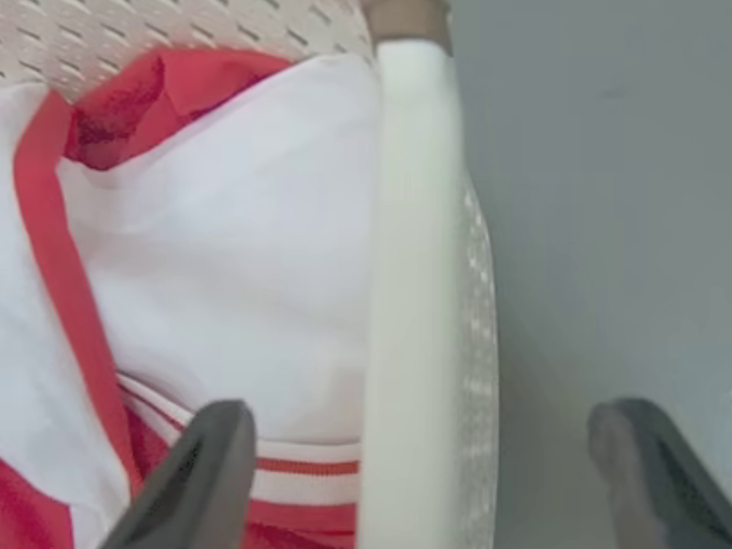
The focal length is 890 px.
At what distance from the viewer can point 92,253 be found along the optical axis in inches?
8.87

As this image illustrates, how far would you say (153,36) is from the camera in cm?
22.5

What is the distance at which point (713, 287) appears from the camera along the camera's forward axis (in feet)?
0.762

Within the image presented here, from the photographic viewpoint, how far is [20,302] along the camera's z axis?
0.714 ft

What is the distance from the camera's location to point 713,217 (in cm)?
23.5

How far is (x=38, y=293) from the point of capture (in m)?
0.217

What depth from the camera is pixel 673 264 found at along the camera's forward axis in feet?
0.771

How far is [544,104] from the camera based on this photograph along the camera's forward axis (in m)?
0.248
